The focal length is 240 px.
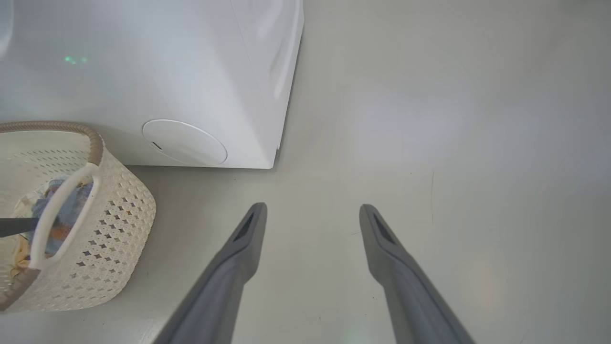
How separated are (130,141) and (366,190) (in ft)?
1.044

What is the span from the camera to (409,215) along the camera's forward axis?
290 millimetres

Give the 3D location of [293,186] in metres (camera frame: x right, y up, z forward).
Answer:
(-0.017, -0.022, 0.330)

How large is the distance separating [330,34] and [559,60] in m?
0.439

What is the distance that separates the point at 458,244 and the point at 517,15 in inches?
22.25

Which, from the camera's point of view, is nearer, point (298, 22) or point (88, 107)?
point (88, 107)

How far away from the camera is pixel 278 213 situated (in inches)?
12.24

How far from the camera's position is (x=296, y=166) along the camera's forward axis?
1.138ft

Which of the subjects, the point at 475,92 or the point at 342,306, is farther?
the point at 475,92

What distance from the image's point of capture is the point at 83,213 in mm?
218

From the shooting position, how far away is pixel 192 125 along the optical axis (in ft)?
0.848

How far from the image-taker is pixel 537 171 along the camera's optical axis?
11.78 inches

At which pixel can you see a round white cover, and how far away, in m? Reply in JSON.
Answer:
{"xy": [184, 142], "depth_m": 0.289}

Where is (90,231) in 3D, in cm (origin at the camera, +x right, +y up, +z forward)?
(-21.9, -6.1, 22.8)

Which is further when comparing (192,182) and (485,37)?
(485,37)

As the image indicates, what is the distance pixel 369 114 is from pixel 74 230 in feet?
1.298

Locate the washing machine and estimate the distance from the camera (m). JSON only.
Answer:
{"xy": [143, 72], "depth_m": 0.199}

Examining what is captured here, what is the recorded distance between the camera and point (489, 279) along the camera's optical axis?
0.244 meters

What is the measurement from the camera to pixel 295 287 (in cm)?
26.3
